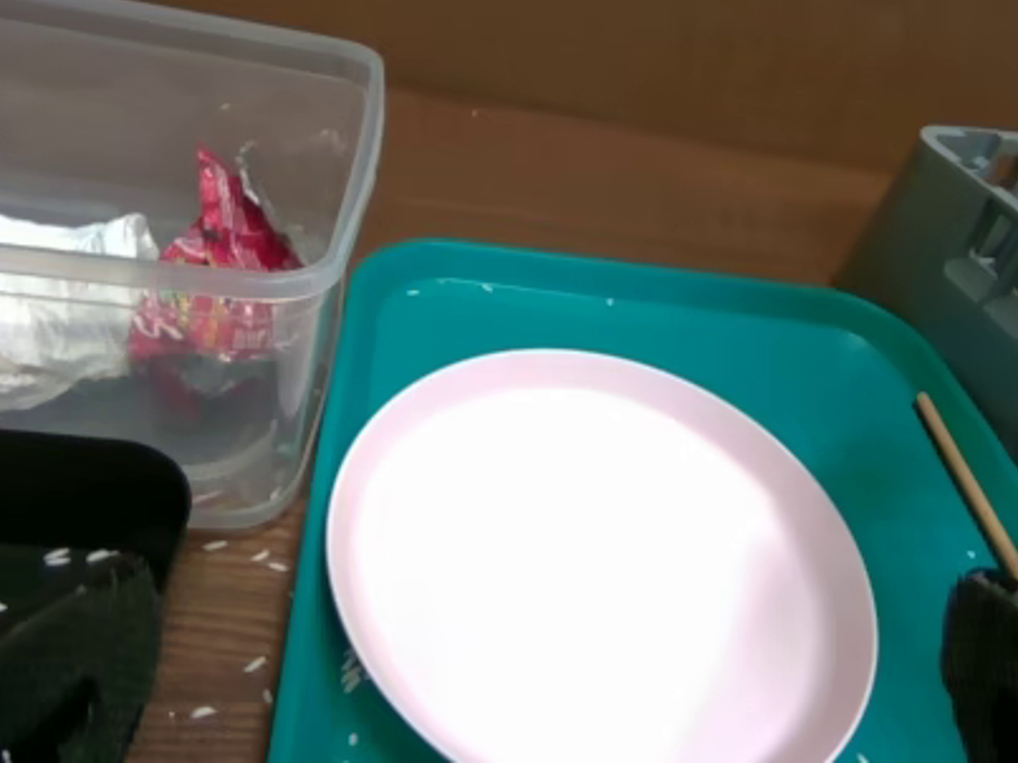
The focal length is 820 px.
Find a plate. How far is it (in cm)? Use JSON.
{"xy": [599, 574], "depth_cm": 28.4}
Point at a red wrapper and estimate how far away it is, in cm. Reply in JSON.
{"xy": [185, 324], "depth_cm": 22.5}
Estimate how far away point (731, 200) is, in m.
0.56
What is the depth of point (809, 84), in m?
0.62
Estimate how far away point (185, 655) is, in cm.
23.8
